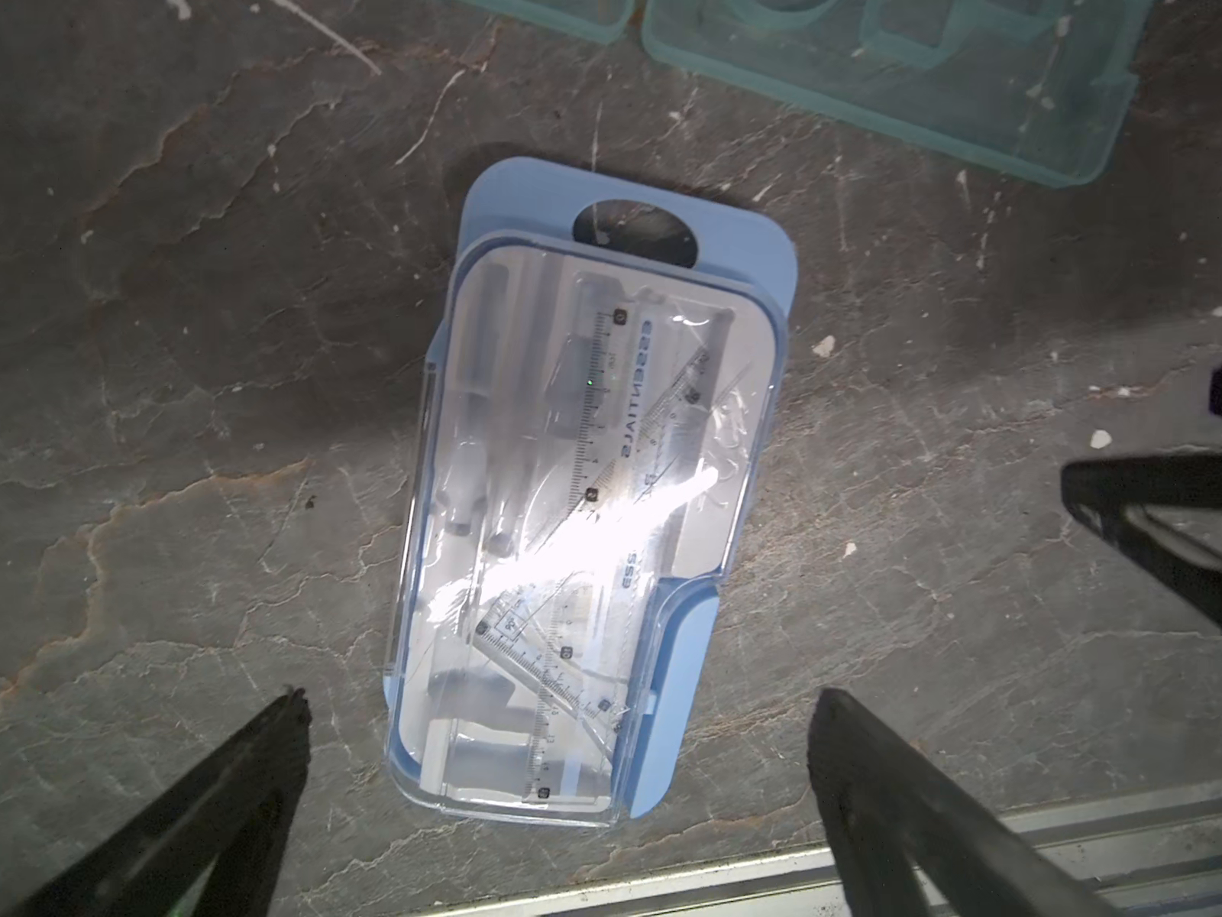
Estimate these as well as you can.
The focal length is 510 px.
(1) Find the distance between the lid at (604, 364) and the camera.
Solution: Around 6.0 in
(2) Determine the physical width of the lid at (604, 364).
Solution: Around 4.0 in
(3) How long is the lid at (604, 364), measured along its longest visible side?
Solution: Around 7.1 in
